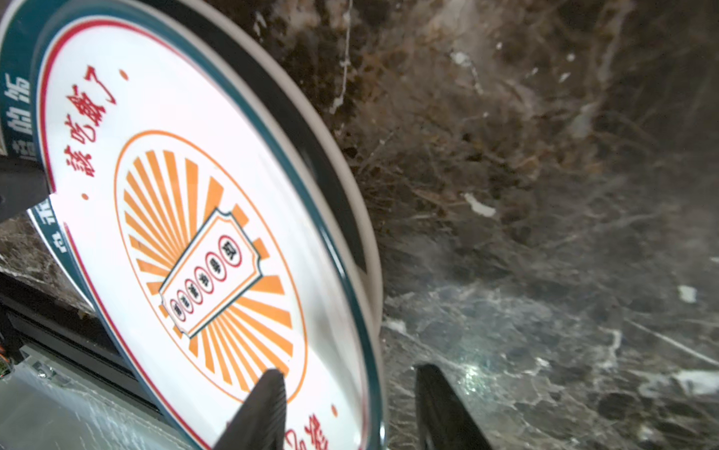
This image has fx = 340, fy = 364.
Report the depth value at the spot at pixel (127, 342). Roughly 18.5 cm.
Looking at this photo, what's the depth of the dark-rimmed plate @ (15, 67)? It's 11.7 cm away.
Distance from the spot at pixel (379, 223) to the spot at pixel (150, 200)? Looks like 9.3 cm.
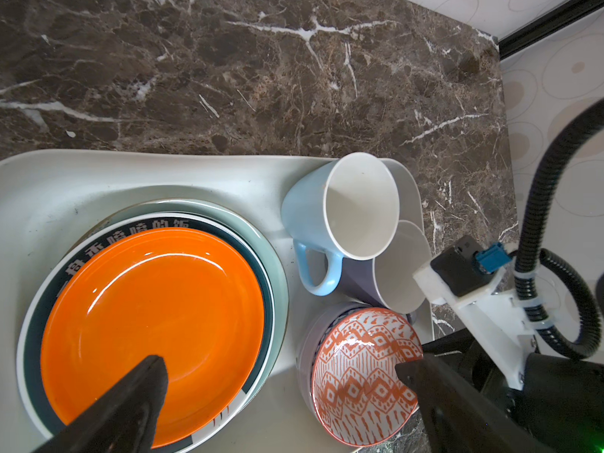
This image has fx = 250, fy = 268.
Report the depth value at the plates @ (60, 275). Roughly 16.5 cm.
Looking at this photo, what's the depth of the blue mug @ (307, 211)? It's 21.8 cm away.
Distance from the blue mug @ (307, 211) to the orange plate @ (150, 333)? Looks like 15.3 cm.
